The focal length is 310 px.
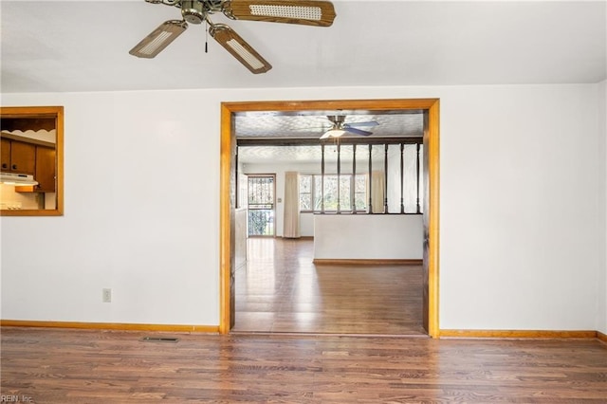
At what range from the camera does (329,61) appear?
88.9 inches

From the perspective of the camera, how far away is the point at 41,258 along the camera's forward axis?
9.59 ft

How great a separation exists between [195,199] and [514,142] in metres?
2.82

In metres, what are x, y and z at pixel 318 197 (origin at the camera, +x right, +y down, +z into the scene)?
(0.47, -0.14, 9.95)

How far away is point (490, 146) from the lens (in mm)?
2697

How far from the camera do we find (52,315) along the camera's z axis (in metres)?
2.92

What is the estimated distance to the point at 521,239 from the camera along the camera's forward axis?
8.86ft

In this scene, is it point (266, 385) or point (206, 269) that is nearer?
point (266, 385)

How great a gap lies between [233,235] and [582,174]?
3095mm

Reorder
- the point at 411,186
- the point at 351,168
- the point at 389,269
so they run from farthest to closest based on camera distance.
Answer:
the point at 351,168 > the point at 411,186 > the point at 389,269

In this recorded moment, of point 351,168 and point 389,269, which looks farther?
point 351,168

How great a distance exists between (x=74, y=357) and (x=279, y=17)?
109 inches

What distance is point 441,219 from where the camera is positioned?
2.73 meters

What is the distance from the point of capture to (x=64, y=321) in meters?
2.92

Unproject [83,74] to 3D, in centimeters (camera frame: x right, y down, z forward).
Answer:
(-174, -101, 250)

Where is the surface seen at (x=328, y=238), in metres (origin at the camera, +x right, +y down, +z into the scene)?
(0.49, 0.71, 6.11)

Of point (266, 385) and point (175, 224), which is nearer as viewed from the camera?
point (266, 385)

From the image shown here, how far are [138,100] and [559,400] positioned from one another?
3.81 metres

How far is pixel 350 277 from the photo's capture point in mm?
4902

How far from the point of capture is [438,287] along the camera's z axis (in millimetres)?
2730

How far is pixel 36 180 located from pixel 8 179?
0.74 metres

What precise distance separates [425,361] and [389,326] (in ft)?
2.09

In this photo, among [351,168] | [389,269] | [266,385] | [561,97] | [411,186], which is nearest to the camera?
[266,385]
